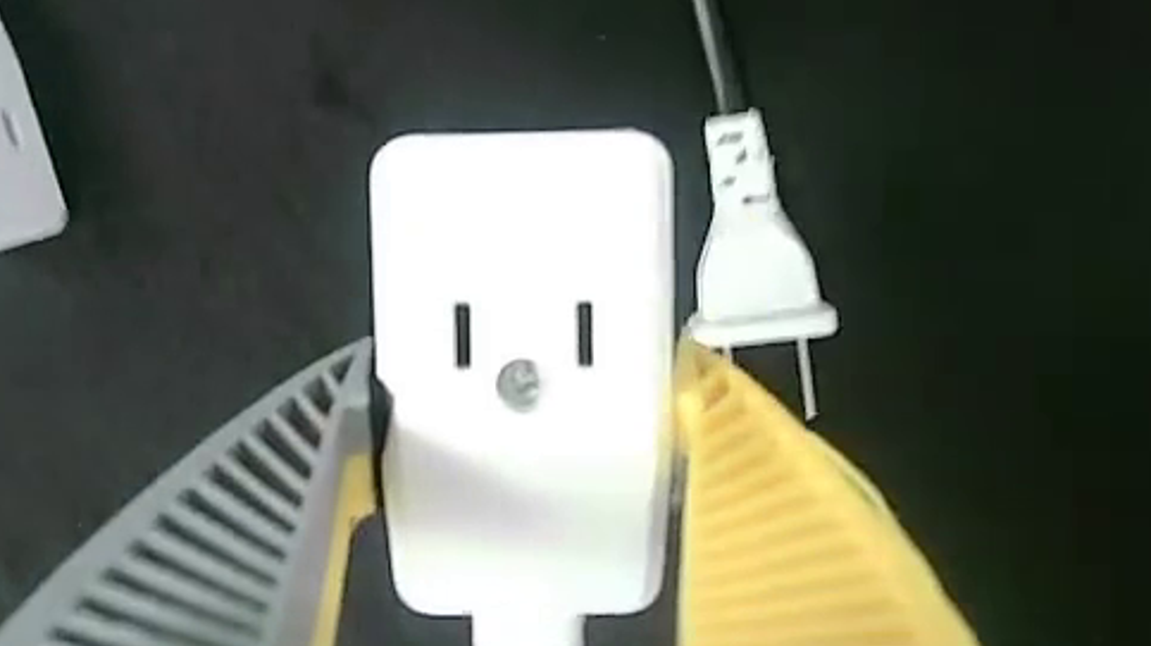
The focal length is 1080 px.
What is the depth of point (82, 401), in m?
0.207
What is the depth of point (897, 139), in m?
0.185
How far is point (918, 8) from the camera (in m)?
0.182
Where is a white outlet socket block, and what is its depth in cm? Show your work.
Location: (525, 246)
Edge pixels: (391, 407), (668, 401)
Size in the image = √((668 − 391)² + (407 − 401)²) = 277 px
True size ≈ 3.0 cm
Distance from the camera = focal length × true size / size in the image = 1080 × 3.0 / 277 = 11.7 cm
